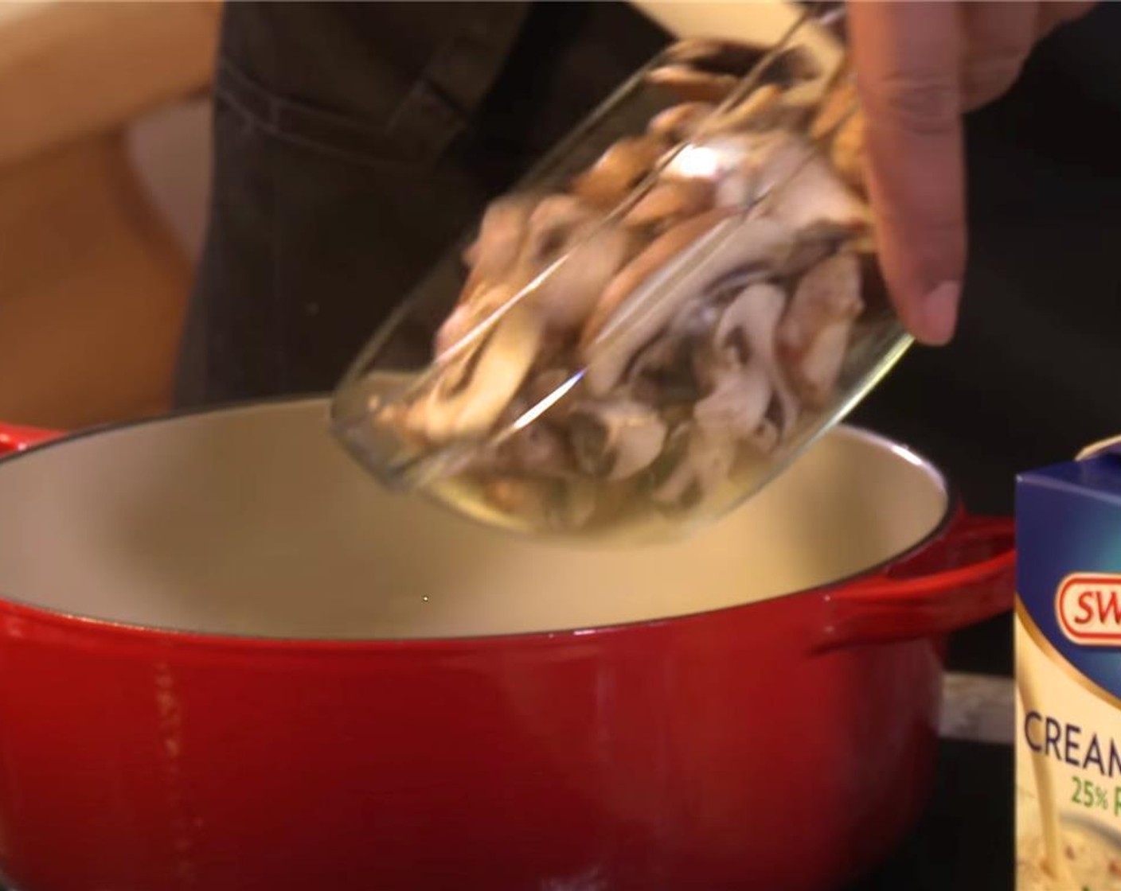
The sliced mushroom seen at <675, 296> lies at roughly 60.7 cm from the camera.
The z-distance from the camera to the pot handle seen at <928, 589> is 60.4 cm.
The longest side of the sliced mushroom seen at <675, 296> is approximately 5.6 cm.
